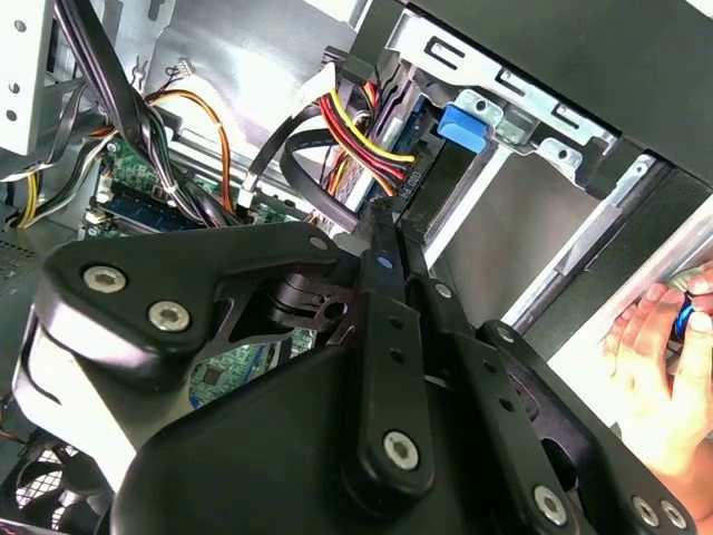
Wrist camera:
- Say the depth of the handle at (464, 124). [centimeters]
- 15.1 cm
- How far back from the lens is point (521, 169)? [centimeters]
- 26.6 cm
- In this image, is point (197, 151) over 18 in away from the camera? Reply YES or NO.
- NO
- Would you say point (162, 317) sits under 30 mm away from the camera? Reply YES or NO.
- NO
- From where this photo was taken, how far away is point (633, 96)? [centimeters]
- 13.3 cm
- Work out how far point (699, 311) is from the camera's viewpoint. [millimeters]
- 332 mm
